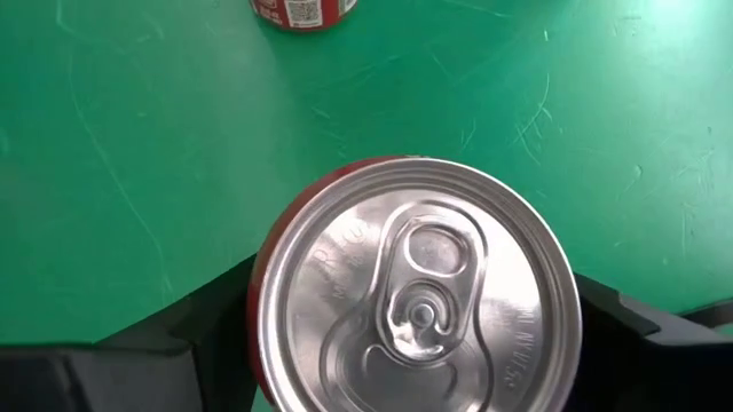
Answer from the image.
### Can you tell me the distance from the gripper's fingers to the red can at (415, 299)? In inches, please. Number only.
1.8

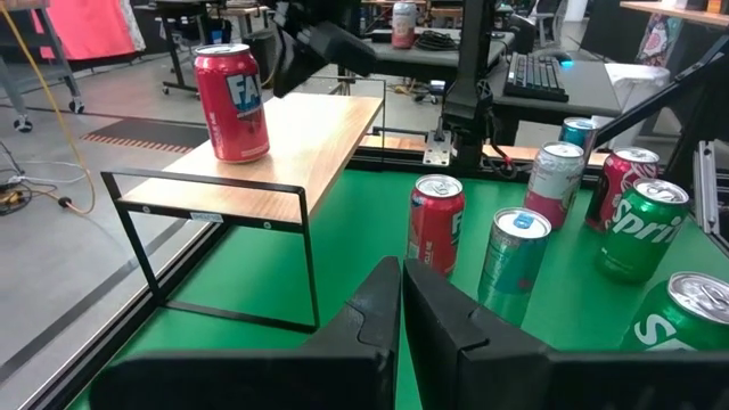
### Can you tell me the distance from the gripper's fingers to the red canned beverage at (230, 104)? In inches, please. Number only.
13.3

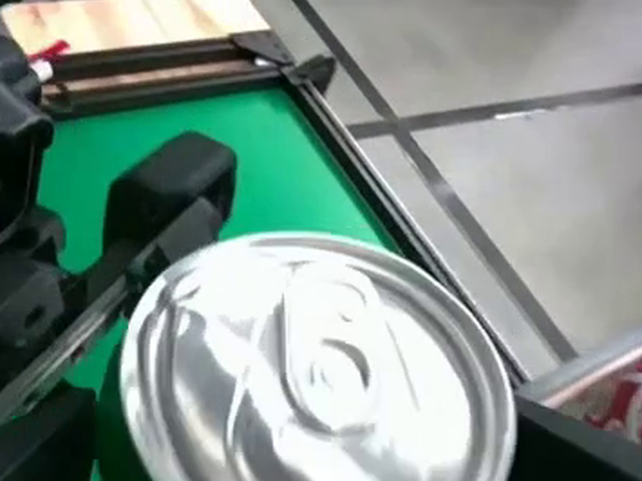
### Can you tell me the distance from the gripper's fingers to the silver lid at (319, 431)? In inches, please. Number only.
1.7

